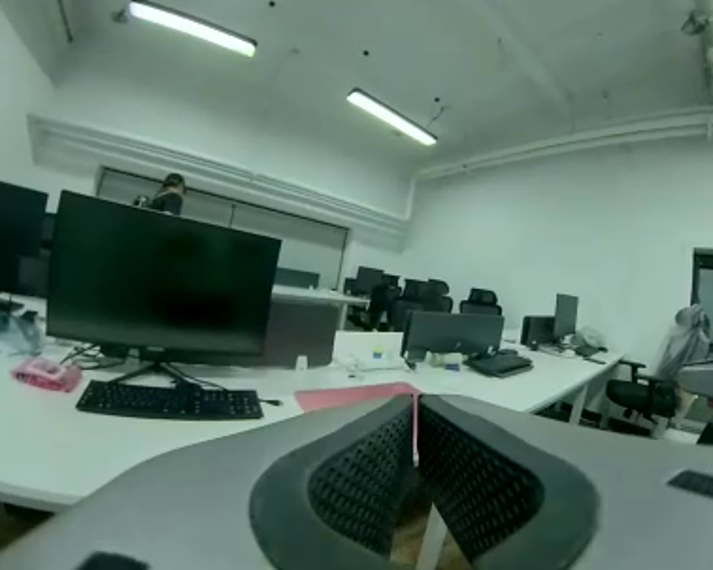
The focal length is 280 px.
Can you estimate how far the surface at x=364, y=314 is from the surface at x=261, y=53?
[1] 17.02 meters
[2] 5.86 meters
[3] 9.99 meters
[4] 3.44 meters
[4] 3.44 meters
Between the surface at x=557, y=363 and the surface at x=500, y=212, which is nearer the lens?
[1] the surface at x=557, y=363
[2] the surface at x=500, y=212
[1] the surface at x=557, y=363
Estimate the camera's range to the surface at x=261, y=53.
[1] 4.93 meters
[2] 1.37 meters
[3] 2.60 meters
[3] 2.60 meters
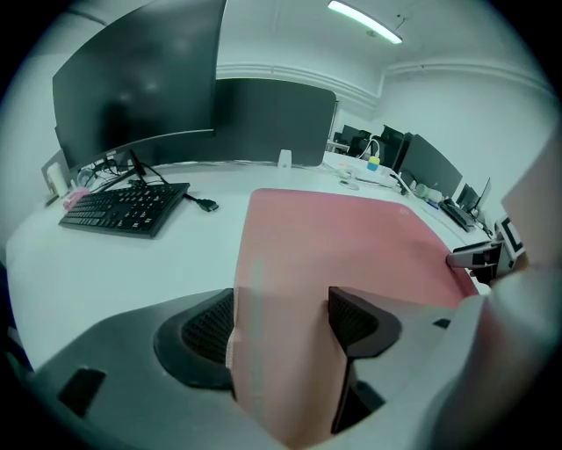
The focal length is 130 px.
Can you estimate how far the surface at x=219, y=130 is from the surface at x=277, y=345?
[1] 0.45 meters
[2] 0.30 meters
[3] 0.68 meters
[1] 0.45 meters
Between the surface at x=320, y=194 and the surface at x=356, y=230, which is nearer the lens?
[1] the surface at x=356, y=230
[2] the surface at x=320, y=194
[1] the surface at x=356, y=230
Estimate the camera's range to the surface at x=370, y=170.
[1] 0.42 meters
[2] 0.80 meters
[1] 0.42 meters
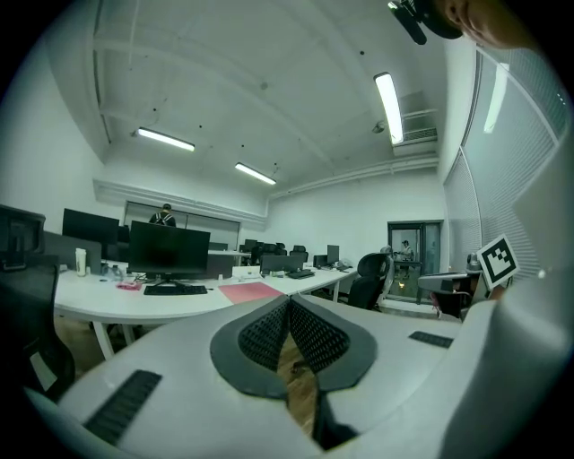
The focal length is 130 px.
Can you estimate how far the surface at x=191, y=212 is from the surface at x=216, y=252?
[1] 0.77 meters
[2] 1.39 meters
[2] 1.39 meters
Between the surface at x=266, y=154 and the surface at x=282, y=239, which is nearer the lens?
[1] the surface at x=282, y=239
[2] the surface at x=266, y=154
[2] the surface at x=266, y=154
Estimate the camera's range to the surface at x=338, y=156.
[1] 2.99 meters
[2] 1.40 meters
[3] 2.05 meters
[1] 2.99 meters
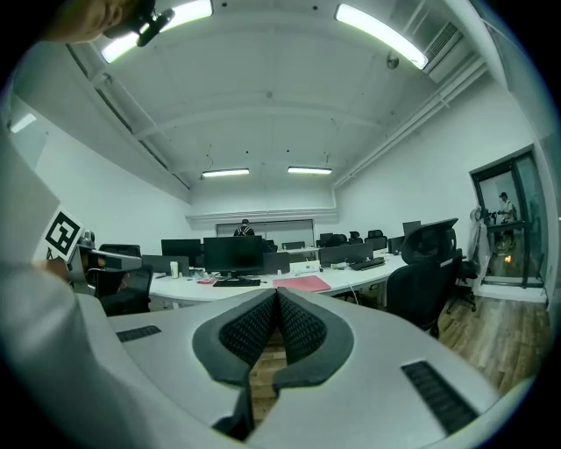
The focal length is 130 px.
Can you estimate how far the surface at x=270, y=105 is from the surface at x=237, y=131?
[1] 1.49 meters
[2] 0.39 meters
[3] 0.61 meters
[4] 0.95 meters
[4] 0.95 meters
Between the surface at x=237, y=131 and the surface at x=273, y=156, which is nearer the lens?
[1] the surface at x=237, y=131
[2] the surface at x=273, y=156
[1] the surface at x=237, y=131
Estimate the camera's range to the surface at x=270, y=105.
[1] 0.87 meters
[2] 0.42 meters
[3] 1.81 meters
[3] 1.81 meters
